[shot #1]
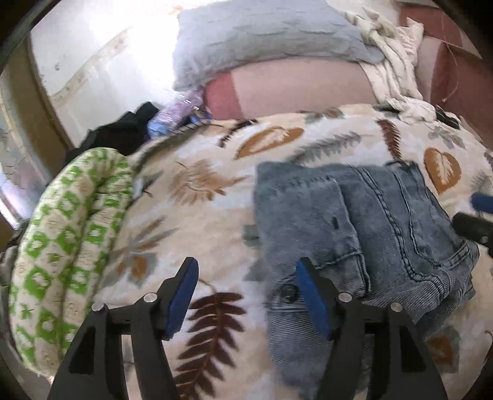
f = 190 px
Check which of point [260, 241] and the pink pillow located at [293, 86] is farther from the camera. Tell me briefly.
Looks like the pink pillow located at [293, 86].
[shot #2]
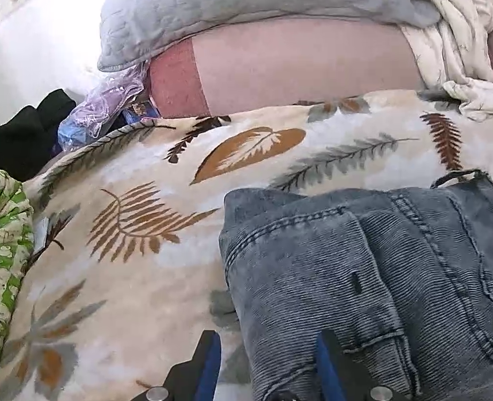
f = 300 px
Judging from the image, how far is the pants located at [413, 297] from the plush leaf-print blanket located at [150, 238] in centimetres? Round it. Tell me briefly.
Roughly 26 cm.
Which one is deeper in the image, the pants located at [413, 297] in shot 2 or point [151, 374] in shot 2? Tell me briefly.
Point [151, 374] in shot 2 is the farther one.
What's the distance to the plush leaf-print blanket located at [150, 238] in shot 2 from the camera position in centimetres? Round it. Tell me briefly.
The camera is 30 cm from the plush leaf-print blanket located at [150, 238] in shot 2.
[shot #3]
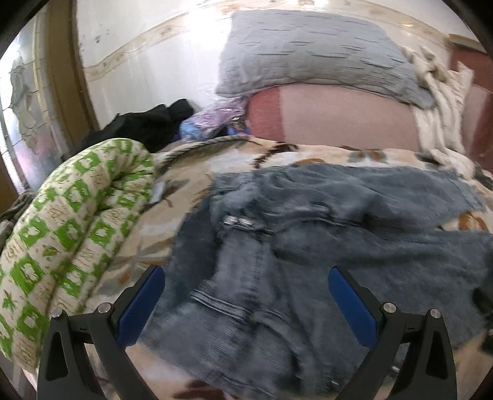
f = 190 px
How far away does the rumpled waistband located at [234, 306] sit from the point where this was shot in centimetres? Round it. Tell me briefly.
Depth: 16 cm.
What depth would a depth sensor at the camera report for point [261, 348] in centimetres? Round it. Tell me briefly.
12 cm or so.
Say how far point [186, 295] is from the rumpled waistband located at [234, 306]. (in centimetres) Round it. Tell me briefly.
Straight line: 6 cm.
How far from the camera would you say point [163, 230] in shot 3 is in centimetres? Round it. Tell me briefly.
30 cm from the camera.
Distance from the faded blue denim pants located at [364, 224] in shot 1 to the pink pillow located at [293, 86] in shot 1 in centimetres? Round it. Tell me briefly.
Straight line: 47 cm.
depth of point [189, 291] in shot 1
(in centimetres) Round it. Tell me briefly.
It's about 9 cm away.
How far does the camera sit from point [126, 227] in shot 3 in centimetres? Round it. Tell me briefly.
The depth is 29 cm.
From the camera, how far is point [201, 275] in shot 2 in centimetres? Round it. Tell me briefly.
Point [201, 275] in shot 2 sits about 25 cm away.
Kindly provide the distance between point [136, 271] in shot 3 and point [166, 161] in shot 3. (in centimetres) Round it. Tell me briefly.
Straight line: 28 cm.
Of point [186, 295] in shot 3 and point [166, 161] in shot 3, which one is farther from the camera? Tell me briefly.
Point [166, 161] in shot 3, I'd say.
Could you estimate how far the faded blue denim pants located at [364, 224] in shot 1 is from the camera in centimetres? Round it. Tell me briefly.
Approximately 13 cm.
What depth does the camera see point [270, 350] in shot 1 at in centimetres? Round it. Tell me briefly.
Somewhere near 14 cm.
